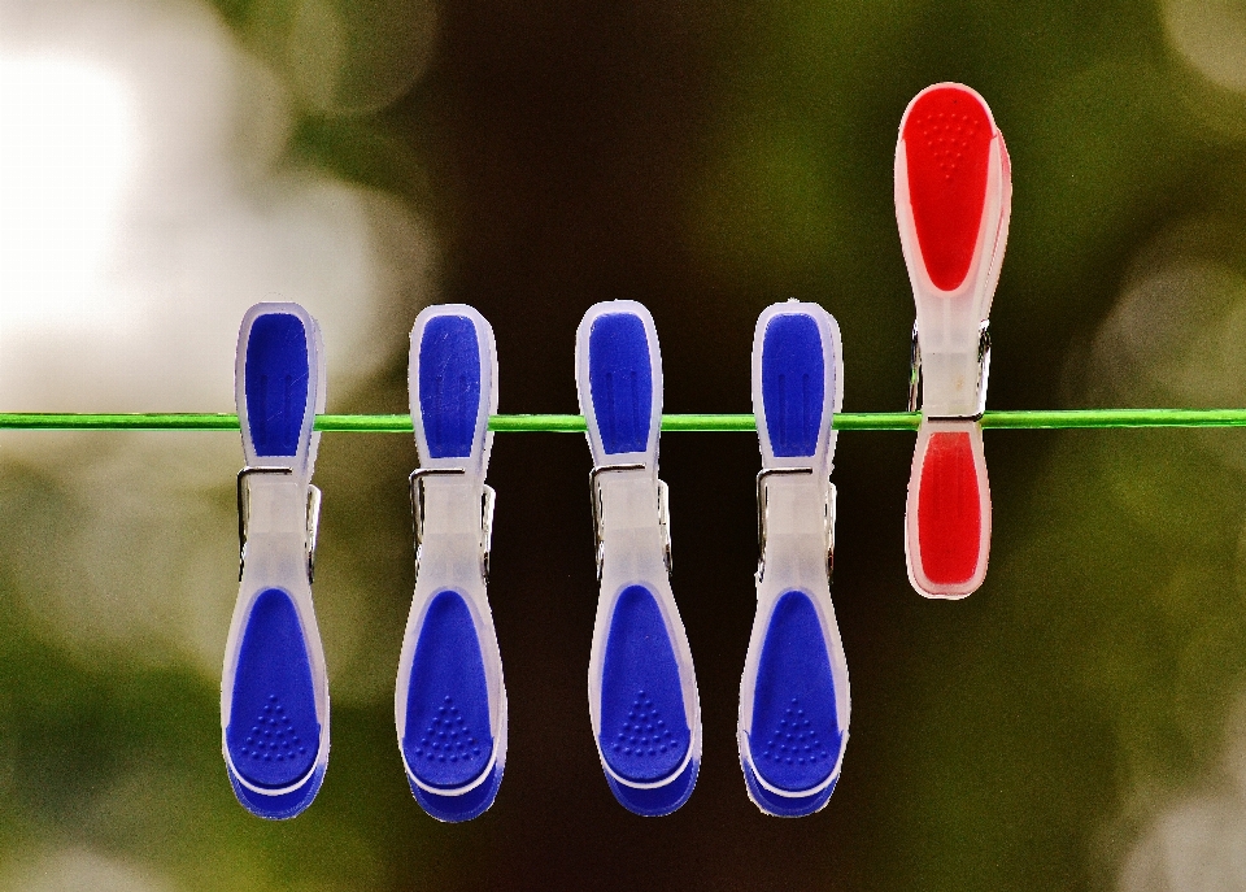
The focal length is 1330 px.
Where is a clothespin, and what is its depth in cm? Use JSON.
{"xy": [452, 573], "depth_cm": 19.5}
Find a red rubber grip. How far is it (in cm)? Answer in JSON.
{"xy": [948, 179], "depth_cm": 19.5}
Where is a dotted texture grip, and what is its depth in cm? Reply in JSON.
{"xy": [793, 699], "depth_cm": 19.5}
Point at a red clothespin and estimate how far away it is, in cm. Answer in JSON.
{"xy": [950, 325], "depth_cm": 19.3}
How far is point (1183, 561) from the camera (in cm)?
21.8
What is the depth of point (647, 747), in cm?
19.5
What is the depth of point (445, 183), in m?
0.215
